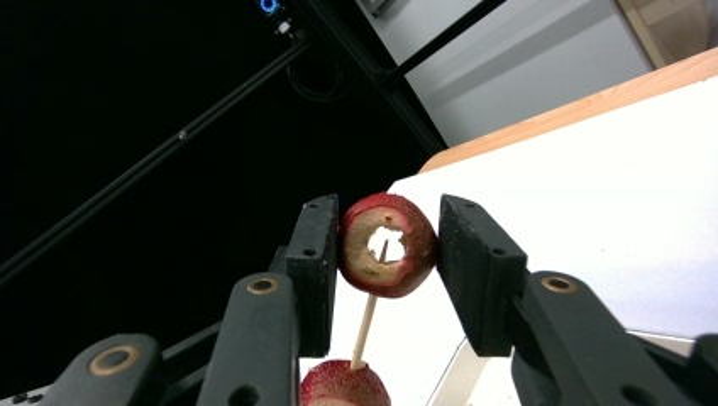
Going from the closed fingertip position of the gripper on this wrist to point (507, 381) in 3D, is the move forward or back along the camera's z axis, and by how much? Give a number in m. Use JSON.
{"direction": "forward", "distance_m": 0.086}

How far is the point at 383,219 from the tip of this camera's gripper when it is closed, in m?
0.02

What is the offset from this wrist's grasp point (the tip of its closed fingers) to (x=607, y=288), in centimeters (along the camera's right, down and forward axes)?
(12.9, 4.1, 9.0)

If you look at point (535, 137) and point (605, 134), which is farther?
point (535, 137)

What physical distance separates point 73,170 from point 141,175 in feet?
0.56

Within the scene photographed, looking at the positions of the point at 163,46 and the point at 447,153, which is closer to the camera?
the point at 447,153

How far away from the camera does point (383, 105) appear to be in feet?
5.04

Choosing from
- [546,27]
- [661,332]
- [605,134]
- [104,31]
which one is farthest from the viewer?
[546,27]

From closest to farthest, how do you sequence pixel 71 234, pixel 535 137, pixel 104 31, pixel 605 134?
pixel 605 134 < pixel 535 137 < pixel 71 234 < pixel 104 31

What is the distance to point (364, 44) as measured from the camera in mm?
1532

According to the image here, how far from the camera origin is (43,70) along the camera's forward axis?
1048 mm

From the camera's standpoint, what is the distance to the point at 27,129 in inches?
39.93

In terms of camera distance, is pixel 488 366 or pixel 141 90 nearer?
pixel 488 366

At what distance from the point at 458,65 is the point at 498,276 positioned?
174.8cm

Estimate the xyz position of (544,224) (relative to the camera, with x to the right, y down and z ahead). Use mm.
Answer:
(144, 17, 283)

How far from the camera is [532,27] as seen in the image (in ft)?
4.54

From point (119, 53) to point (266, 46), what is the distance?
1.663 feet

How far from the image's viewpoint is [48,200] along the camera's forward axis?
1.02 metres

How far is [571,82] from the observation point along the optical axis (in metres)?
1.42

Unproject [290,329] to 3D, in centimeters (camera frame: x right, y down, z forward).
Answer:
(-1.1, 2.0, 5.9)

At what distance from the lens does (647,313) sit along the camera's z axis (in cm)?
17.7

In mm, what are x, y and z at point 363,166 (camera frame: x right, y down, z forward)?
(21, -158, 1619)

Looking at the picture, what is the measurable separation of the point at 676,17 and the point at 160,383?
1.62 meters

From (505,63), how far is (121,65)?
141.7 cm

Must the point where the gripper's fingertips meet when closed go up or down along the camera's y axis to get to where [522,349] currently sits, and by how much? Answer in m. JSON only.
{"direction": "down", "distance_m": 0.021}

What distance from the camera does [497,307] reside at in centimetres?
7.4

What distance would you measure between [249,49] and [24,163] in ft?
2.61
